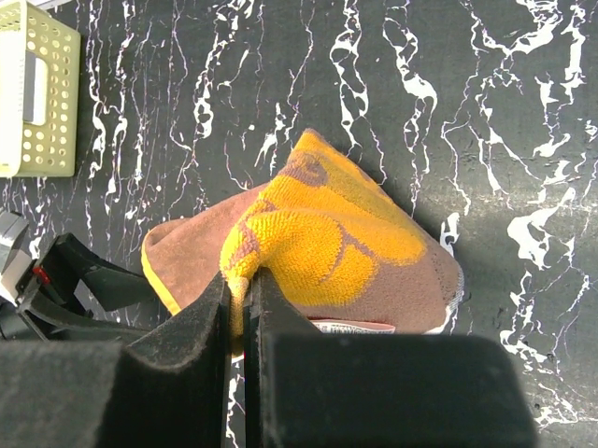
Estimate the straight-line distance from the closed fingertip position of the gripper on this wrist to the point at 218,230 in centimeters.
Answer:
26.8

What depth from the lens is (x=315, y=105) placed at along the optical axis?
0.371 metres

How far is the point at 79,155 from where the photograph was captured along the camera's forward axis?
1.686ft

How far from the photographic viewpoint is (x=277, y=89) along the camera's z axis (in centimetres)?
38.8

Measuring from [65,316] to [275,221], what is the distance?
0.273 m

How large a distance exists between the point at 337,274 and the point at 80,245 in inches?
13.76

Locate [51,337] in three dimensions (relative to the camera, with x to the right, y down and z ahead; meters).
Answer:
(-0.212, 0.098, 0.328)

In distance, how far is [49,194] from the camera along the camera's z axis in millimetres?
542

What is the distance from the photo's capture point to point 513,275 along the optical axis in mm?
304

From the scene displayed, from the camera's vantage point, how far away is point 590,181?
28.6cm

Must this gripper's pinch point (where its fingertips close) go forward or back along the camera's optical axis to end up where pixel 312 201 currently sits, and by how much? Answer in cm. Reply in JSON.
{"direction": "forward", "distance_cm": 3.8}

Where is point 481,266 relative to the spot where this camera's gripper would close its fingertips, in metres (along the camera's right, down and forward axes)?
(0.156, 0.013, 0.165)

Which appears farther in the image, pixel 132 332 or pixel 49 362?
pixel 132 332

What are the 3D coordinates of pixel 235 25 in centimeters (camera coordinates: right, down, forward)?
(-6.5, -20.3, 41.0)

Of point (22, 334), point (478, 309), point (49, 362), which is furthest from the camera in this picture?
point (22, 334)

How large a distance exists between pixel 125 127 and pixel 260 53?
196mm

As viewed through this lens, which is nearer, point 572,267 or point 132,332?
point 572,267

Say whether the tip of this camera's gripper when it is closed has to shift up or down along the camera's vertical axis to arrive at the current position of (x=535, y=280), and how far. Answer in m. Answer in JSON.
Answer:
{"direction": "down", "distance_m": 0.021}

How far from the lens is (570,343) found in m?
0.290

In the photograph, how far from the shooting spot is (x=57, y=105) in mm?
484

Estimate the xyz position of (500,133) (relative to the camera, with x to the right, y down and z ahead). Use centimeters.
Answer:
(14.7, -6.7, 30.9)

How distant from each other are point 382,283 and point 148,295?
1.085ft

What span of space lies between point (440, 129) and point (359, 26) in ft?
0.381

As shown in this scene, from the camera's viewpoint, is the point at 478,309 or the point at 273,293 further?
the point at 478,309

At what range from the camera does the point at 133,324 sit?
0.470m

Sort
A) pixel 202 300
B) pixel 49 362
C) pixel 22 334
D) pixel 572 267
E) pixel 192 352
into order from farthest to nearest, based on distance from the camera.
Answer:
pixel 22 334, pixel 572 267, pixel 202 300, pixel 192 352, pixel 49 362

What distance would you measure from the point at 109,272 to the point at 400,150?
318mm
